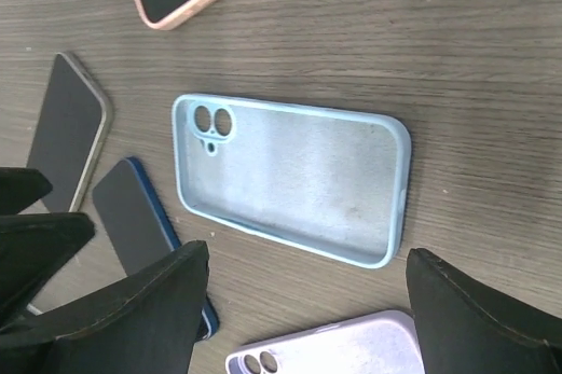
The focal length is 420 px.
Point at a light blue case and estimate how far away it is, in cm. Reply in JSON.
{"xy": [310, 179], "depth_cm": 22.9}
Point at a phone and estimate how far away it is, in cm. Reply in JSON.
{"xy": [135, 220], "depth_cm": 31.8}
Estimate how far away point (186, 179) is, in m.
0.282
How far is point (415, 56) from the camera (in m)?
0.184
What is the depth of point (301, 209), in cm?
23.7
